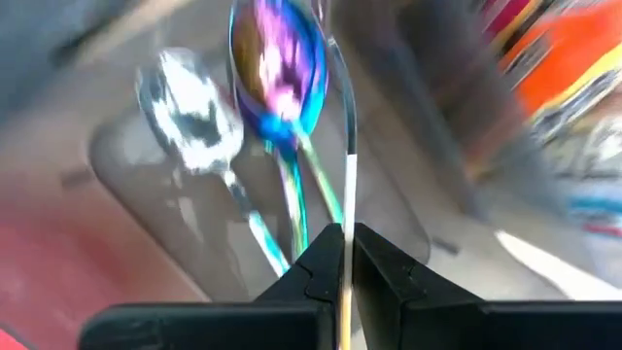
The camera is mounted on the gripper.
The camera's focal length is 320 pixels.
Input: Depth to pixel [594, 191], please. Use a full sentence.
Output: The z-distance from the camera to pixel [594, 191] is 5.1 inches.
Input: How far is pixel [320, 153] away from pixel [594, 191]? Use a full sentence.
Output: The Euclidean distance from pixel [320, 153] to pixel [594, 191] measures 4.8 inches.
Input: So how far is pixel [33, 303] from pixel [540, 83]? Use a full sentence.
Output: The estimated distance from pixel [540, 83] to pixel [33, 303] is 8.9 inches.
Input: what depth is pixel [183, 17] at
Use a full sentence.
Output: From the viewpoint of this photo, pixel [183, 17] is 5.3 inches away.
Input: Checking: how far is pixel [602, 224] from my camera right now? Use a full sentence.
Output: Along the camera's viewing axis, pixel [602, 224] is 5.1 inches out.
Input: Determine whether pixel [540, 83] is positioned farther from the camera than pixel [320, 153].
Output: no
Input: Taking depth into account, what's the distance between pixel [183, 17] and pixel [77, 66]? Use a full sentence.
Output: The vector from pixel [183, 17] to pixel [77, 66] has a length of 1.9 inches.
